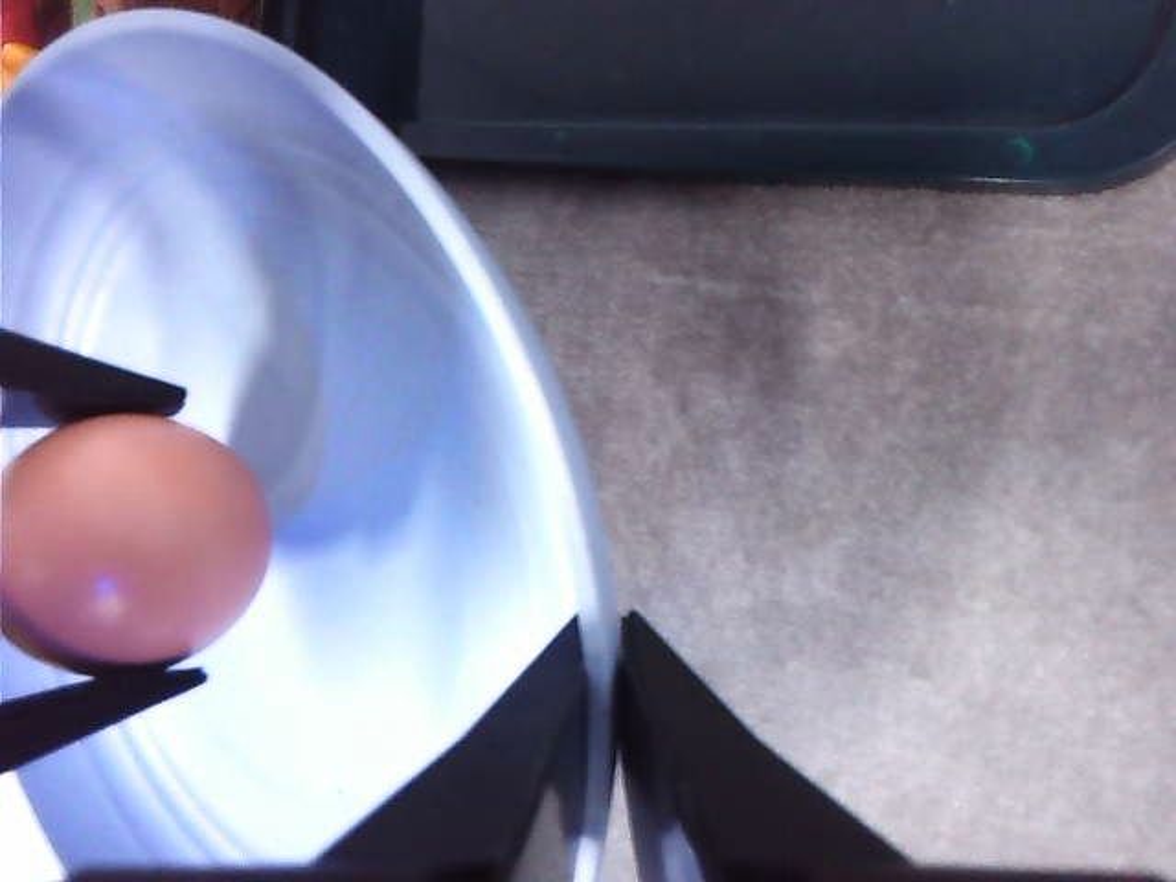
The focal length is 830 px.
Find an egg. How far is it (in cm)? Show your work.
Position in the image: (129, 537)
Edge pixels: (135, 416), (135, 664)
Apparent span = 664 - 416 = 248 px
Real span: about 4.4 cm
Distance = focal length * real span / apparent span = 830 * 4.4 / 248 = 14.7 cm
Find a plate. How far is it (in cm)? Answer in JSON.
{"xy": [462, 368], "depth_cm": 14.0}
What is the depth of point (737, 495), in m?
0.195
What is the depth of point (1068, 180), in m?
0.152
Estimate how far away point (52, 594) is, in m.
0.133
